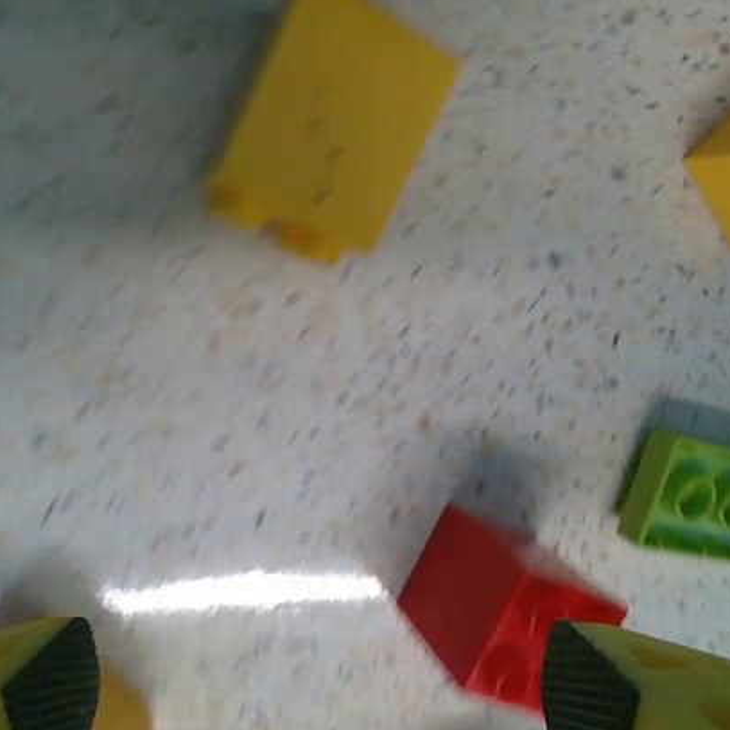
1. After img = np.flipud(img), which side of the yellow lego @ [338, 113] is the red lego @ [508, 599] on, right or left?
Right.
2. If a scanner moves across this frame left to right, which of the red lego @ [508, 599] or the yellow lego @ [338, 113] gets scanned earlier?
The yellow lego.
